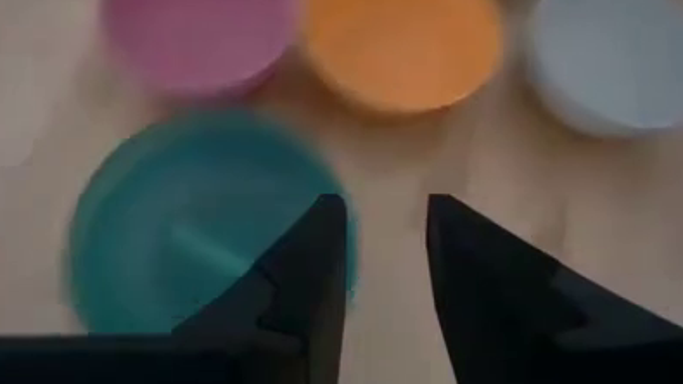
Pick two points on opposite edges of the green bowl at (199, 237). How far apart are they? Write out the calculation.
Physical size ~ 17.1 cm
Opposite edges: (72, 302), (279, 127)
Apparent size = sqrt((279 - 72)**2 + (302 - 127)**2) = 271 px
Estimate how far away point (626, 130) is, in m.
0.442
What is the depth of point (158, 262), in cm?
38.3
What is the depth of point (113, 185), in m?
0.376
